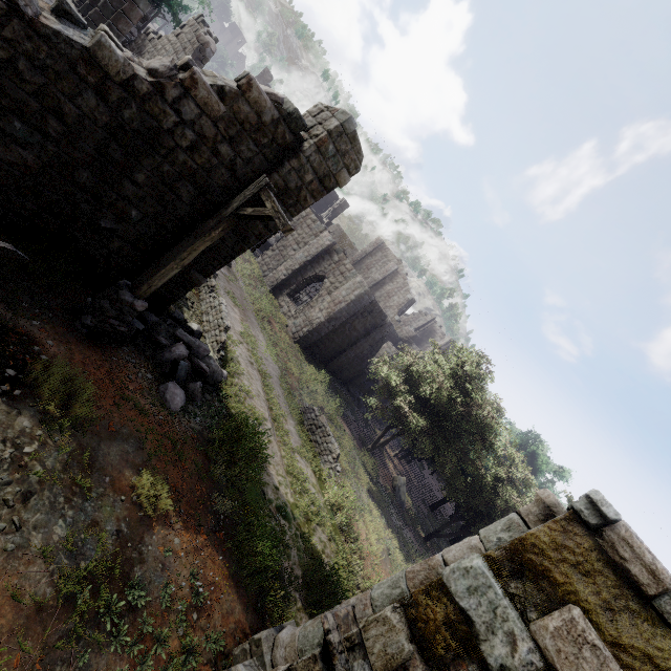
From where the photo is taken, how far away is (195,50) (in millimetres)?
14719

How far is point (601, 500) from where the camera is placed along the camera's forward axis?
3822 mm

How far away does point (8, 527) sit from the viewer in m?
3.88

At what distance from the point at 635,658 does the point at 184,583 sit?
18.6 feet

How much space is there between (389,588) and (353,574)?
6574mm

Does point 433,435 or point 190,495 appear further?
point 433,435

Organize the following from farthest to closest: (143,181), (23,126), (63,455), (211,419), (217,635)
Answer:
(211,419) → (143,181) → (23,126) → (217,635) → (63,455)

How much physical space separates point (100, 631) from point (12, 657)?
0.91m

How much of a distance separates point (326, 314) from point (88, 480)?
16.7m

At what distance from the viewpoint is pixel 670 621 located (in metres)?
3.27

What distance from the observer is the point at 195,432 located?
7.93 meters

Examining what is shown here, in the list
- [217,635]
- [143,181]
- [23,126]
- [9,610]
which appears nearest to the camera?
[9,610]

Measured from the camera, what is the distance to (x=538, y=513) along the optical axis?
4656mm

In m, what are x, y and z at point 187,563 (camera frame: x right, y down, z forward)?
(-2.49, 3.83, 5.64)

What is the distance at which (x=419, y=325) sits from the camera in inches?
1932

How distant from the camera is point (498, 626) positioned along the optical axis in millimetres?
3758

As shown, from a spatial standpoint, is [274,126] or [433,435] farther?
[433,435]

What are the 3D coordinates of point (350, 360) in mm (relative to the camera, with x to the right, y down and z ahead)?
(1216, 1970, 26828)

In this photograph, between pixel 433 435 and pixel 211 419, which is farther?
pixel 433 435

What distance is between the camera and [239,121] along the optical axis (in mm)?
6957

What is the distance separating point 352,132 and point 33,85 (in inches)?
230

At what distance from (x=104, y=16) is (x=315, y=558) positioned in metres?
21.3

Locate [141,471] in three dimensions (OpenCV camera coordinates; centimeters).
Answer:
(-344, 240, 593)
